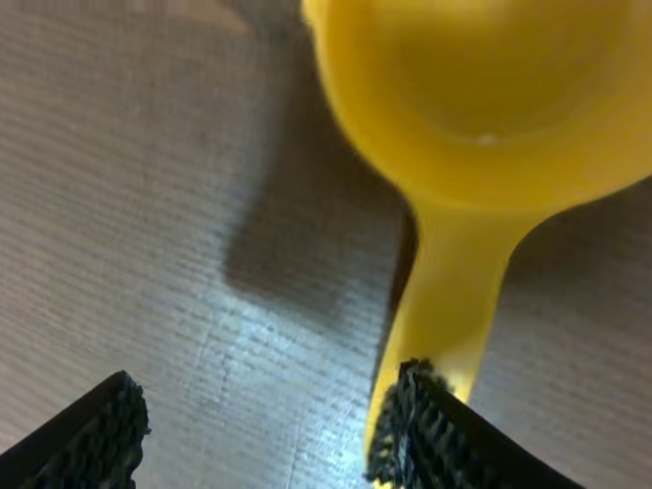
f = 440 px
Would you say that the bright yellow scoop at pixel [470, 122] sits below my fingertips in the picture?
no
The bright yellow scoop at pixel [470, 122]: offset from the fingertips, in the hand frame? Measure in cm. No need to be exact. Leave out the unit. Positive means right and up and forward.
4, 5, 3
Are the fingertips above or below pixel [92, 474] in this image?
above
